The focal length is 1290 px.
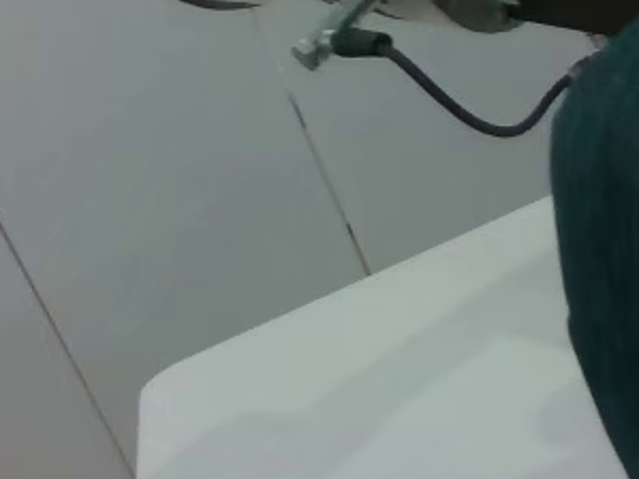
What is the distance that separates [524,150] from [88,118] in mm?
487

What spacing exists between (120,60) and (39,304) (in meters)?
0.300

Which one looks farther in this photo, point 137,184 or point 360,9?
point 137,184

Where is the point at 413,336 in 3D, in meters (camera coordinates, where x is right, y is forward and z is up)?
(0.047, 0.641, -0.048)

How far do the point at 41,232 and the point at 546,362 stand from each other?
999 millimetres

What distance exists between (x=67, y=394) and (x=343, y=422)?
3.290 feet

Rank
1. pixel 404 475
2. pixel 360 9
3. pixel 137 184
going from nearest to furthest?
pixel 360 9 → pixel 404 475 → pixel 137 184

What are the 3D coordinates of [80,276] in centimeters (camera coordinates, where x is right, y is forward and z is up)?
(-27.4, 148.0, -4.3)

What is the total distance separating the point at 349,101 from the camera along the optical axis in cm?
143.7

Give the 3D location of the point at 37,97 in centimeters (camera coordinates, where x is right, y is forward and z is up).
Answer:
(-30.7, 141.4, 15.5)

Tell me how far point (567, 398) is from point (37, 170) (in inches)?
40.21

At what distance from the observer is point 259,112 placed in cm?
143.5

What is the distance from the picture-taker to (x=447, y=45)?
141.9 cm

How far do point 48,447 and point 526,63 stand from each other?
0.717 meters

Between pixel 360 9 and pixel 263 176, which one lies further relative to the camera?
pixel 263 176

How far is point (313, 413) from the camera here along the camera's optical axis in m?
0.595

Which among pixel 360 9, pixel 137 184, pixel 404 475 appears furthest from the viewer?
pixel 137 184

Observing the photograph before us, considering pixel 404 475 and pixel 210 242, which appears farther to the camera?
pixel 210 242

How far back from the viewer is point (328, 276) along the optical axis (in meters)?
1.502

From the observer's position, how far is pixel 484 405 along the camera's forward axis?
53.6 centimetres

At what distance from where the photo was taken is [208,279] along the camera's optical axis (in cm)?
149.3

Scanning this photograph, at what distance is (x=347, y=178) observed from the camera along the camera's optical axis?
57.67 inches

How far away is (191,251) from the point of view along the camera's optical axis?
1480mm
